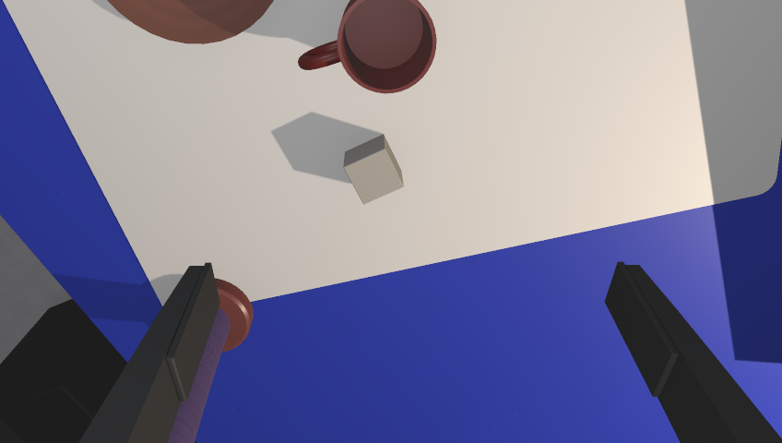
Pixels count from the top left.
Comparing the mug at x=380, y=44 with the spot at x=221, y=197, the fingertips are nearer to the mug at x=380, y=44.
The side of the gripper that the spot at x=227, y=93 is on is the left.
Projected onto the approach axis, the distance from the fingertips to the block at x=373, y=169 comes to 32.1cm.
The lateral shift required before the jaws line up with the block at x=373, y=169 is 1.4cm left.
